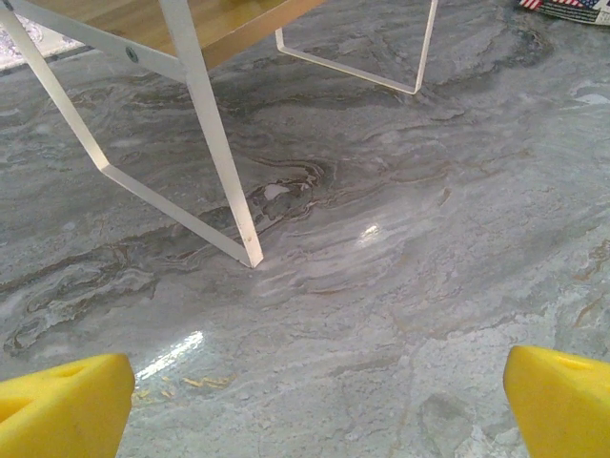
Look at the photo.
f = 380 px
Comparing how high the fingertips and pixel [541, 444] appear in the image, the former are higher.
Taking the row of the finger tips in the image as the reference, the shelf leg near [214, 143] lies above it.
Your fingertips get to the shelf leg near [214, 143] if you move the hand 2 inches left, 1 inch up and 5 inches forward.
